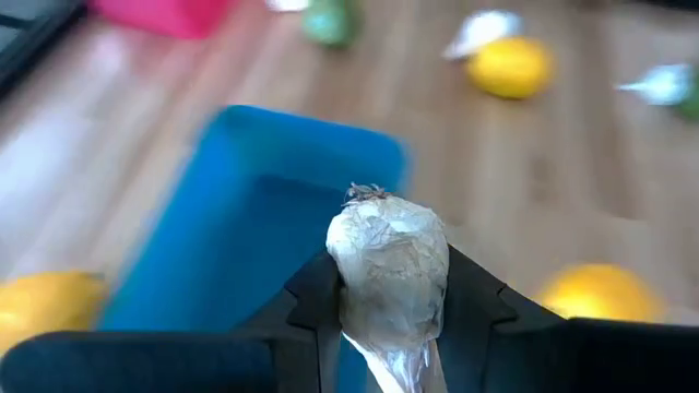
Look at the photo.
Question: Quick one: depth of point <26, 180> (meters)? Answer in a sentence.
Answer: The range from the camera to point <26, 180> is 0.270 m.

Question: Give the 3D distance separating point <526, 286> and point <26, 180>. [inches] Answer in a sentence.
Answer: From point <526, 286> to point <26, 180> it is 15.1 in.

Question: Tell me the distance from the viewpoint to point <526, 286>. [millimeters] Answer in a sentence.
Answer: The camera sees point <526, 286> at a depth of 248 mm.

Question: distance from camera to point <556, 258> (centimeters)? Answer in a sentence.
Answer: Point <556, 258> appears at a camera distance of 25.9 cm.

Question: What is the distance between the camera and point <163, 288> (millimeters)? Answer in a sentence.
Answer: The camera sees point <163, 288> at a depth of 201 mm.

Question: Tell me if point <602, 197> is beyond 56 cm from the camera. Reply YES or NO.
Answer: NO

